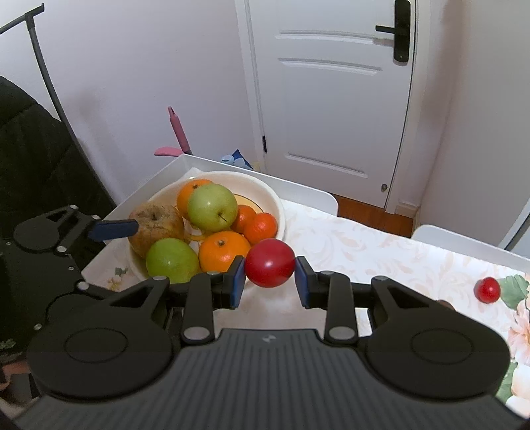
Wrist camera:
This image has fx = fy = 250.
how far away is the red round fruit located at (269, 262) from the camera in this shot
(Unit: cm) 13 cm or so.
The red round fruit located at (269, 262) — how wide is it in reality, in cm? The red round fruit located at (269, 262): about 3 cm.
